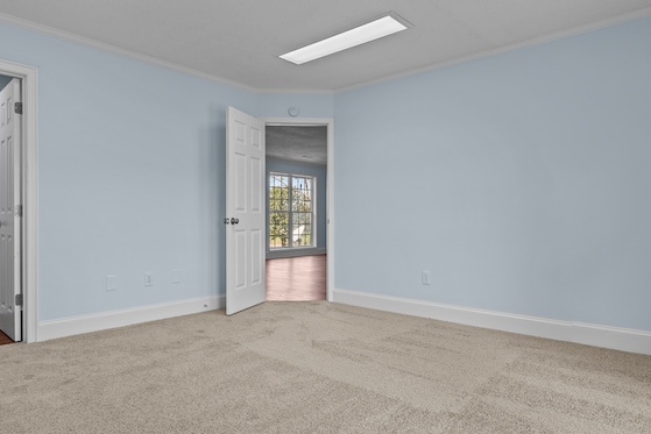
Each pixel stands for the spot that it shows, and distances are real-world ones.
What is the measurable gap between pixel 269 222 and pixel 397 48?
7.31m

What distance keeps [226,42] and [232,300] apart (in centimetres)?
250

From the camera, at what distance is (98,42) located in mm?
3542

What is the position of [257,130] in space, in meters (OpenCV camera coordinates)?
(-0.80, -1.01, 4.70)

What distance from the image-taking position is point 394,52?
3.84 meters

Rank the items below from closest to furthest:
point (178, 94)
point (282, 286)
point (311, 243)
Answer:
point (178, 94), point (282, 286), point (311, 243)

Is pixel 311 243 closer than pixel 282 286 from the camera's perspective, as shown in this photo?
No

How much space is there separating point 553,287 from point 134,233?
3802 mm

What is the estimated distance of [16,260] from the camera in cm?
323

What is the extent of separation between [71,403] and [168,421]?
62cm

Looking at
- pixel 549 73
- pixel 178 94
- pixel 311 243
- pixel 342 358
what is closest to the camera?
pixel 342 358

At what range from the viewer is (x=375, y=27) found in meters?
3.35

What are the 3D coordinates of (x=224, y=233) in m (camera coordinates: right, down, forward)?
(-1.18, 0.19, 4.65)

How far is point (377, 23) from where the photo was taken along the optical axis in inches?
129

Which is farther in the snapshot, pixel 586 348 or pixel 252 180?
pixel 252 180

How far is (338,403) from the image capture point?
85.8 inches

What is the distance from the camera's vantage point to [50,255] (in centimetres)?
330

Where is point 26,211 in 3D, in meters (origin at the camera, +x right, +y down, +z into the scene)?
(-2.42, -0.05, 3.19)

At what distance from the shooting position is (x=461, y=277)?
157 inches

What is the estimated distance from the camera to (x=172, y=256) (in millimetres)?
4144

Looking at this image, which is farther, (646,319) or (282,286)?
(282,286)

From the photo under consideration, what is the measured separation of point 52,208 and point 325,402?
2757mm

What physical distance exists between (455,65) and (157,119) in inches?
120
